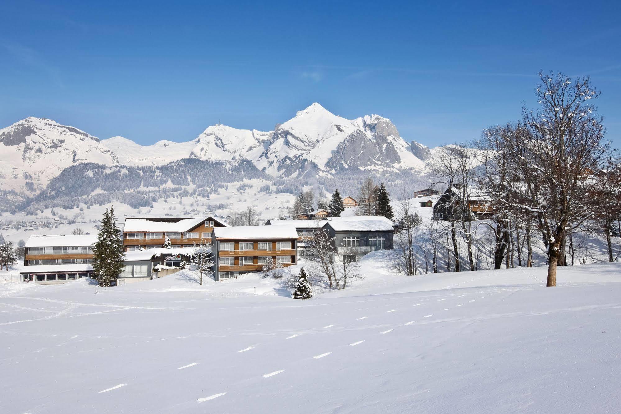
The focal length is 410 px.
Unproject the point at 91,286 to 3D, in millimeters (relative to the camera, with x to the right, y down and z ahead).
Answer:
(-25915, 9405, 49031)

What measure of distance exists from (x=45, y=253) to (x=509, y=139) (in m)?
74.2

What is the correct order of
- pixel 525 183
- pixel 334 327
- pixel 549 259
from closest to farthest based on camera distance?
pixel 334 327 < pixel 549 259 < pixel 525 183

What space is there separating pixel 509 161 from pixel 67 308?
98.9 ft

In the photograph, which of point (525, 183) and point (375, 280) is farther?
point (375, 280)

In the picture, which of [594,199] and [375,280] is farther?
[375,280]

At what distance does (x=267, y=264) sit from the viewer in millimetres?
56281

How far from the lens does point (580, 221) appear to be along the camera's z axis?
71.6ft

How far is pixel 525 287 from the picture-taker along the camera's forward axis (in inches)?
775

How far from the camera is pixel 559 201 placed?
20188mm

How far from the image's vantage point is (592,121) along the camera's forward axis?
20.1 meters

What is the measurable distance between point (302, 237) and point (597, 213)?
50551 mm

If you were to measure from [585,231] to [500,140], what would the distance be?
8935mm

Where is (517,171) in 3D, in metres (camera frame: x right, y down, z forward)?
(14.86, -2.56, 29.77)

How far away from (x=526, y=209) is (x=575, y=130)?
570cm

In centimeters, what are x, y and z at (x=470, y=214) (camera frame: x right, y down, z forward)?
(1320, 63, 3406)

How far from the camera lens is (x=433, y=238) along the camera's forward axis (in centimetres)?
5006

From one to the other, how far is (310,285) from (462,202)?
15.3 m

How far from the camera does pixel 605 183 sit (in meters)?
22.0

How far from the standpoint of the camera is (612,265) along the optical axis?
1125 inches

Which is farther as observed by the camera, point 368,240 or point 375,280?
point 368,240

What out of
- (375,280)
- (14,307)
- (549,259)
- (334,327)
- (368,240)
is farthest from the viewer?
(368,240)

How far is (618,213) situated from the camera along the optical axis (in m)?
38.4
